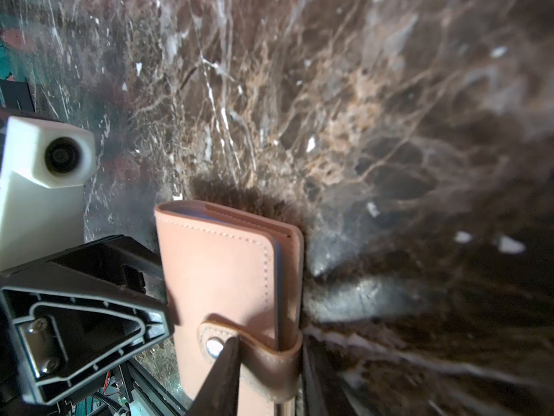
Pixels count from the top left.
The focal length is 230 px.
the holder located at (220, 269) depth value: 91 millimetres
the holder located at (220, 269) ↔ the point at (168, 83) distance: 98 millimetres
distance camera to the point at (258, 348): 85 millimetres
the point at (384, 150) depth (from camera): 64 millimetres
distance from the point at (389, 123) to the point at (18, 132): 165 millimetres
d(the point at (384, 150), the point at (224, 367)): 78 millimetres
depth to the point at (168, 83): 124 millimetres
